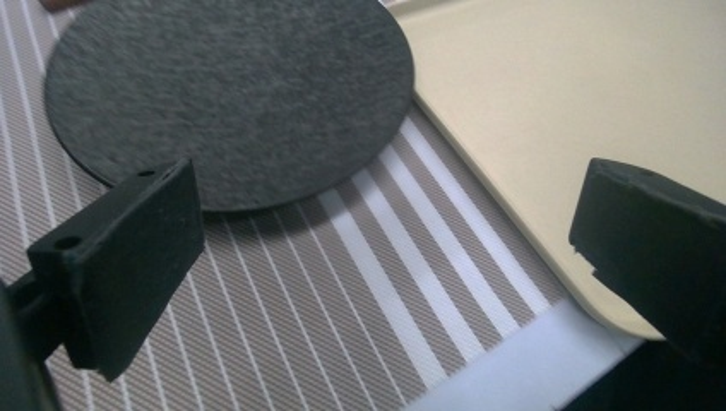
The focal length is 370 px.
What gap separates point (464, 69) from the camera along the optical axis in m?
0.265

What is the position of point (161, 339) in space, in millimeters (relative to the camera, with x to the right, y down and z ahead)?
(-90, 60, 165)

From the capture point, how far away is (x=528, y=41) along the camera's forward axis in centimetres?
28.6

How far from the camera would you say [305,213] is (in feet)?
0.665

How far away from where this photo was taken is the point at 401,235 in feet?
0.663

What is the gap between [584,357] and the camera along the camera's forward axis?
0.182m

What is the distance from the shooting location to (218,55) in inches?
9.32

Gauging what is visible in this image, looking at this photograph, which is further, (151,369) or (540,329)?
(540,329)

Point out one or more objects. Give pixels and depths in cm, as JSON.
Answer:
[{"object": "striped mat", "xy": [343, 300], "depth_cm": 18.2}]

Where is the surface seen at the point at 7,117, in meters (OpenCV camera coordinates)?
(-0.202, -0.050, 0.210)

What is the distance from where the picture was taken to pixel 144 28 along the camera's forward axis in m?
0.235

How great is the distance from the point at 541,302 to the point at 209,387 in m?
0.165

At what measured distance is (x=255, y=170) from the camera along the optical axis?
0.638ft

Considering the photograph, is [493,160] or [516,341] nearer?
[516,341]

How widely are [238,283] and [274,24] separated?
0.176 metres

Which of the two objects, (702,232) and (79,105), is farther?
(79,105)

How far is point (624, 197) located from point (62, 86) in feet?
0.866

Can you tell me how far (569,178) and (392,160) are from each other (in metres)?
0.109
